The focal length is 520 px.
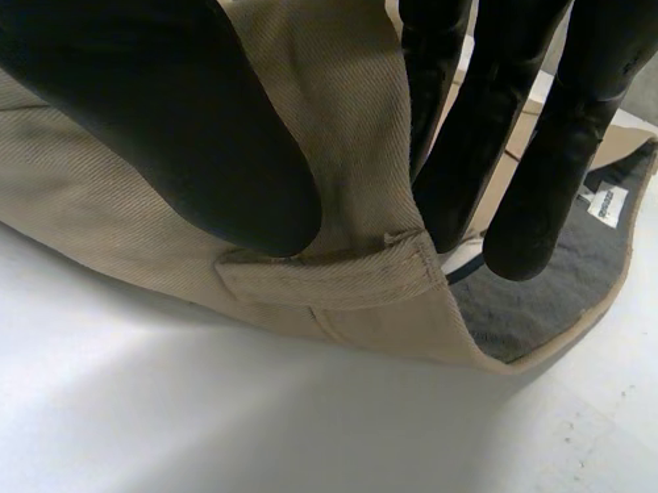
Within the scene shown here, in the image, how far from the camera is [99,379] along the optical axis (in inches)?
5.05

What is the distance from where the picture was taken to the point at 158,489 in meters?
0.109

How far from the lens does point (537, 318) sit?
18.9cm

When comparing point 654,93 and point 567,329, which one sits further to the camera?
point 654,93

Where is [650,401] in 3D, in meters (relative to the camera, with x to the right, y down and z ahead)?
(0.109, 0.053, 0.167)

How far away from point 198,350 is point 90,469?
4.0 centimetres

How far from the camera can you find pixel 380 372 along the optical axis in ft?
0.490

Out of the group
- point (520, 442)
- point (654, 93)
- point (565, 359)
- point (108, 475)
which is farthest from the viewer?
point (654, 93)

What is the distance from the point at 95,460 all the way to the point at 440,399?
0.089m

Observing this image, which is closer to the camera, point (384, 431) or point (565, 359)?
point (384, 431)

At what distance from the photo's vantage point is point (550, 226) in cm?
11.6

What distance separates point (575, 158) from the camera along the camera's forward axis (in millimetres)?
116

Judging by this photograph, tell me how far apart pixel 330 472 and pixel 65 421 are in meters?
0.061

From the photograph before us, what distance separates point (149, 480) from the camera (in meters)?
0.110

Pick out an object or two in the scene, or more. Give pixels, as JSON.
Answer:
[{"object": "waistband", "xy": [338, 151]}]

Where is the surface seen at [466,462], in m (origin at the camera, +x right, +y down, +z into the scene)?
(0.036, 0.056, 0.130)

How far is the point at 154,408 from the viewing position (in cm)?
12.5

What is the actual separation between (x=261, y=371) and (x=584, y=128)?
0.332 feet
